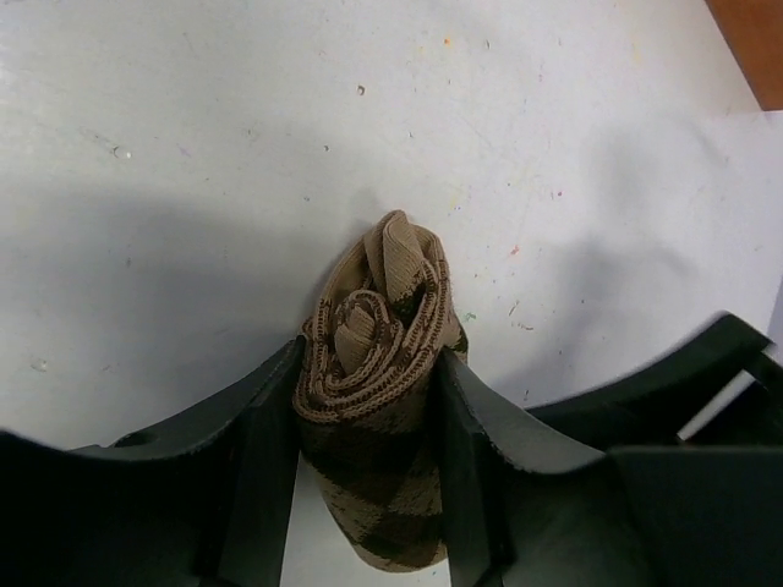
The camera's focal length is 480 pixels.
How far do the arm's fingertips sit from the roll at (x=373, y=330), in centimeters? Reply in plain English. The roll at (x=373, y=330) sits 1.5 centimeters from the gripper's fingertips.
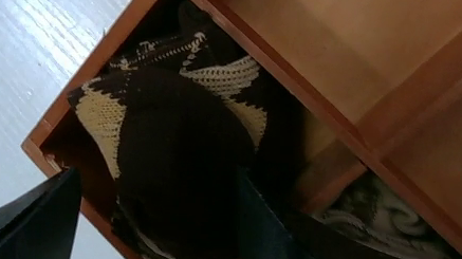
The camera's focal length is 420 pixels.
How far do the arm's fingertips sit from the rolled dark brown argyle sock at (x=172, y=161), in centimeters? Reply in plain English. The rolled dark brown argyle sock at (x=172, y=161) sits 2.9 centimeters from the gripper's fingertips.
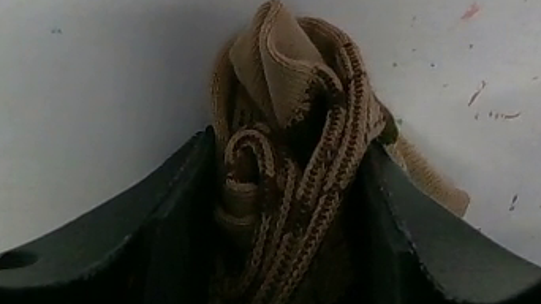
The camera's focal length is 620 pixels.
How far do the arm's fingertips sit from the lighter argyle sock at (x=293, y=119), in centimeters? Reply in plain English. The lighter argyle sock at (x=293, y=119) sits 1.9 centimeters from the gripper's fingertips.
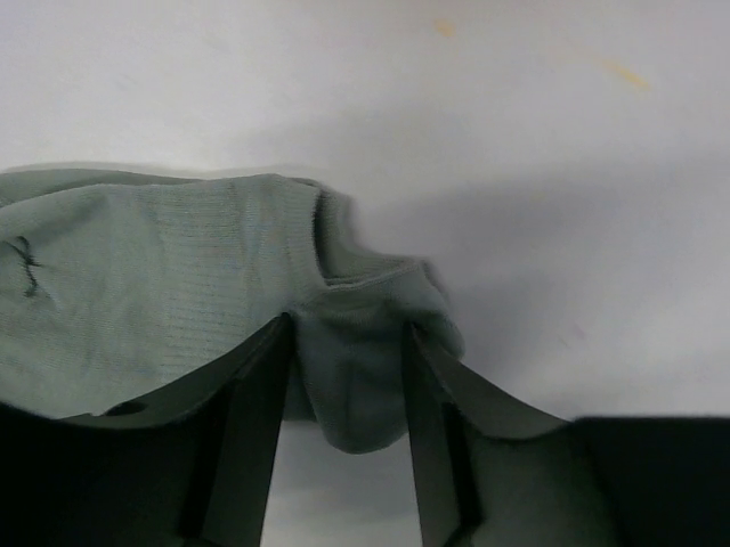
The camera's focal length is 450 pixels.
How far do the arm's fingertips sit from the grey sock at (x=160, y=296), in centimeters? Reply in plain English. The grey sock at (x=160, y=296) sits 6.2 centimeters from the gripper's fingertips.
